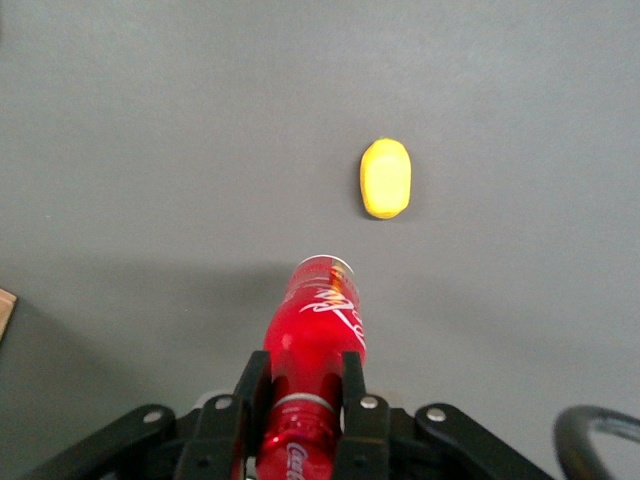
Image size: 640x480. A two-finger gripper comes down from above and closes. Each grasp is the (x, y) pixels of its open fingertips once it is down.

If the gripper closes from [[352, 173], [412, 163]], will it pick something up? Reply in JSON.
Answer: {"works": true}

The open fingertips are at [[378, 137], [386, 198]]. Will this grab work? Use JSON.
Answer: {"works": false, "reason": "finger_hits_object"}

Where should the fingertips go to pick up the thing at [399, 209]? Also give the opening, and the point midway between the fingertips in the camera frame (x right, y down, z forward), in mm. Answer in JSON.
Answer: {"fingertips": [[350, 181], [415, 175]], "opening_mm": 70, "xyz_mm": [62, -66, 416]}

